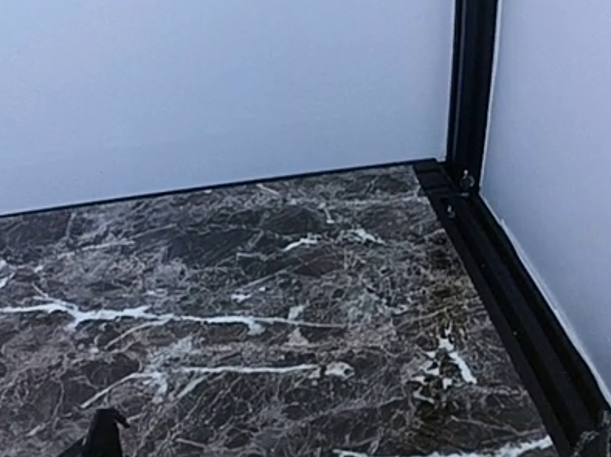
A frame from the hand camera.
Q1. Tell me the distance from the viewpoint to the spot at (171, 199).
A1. 0.472 meters.

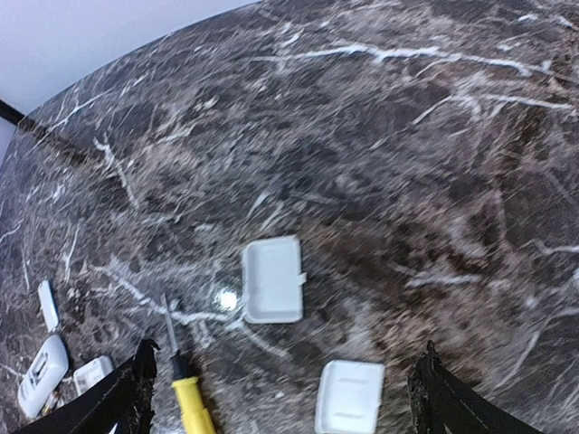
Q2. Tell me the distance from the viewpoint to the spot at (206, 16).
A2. 0.373 meters.

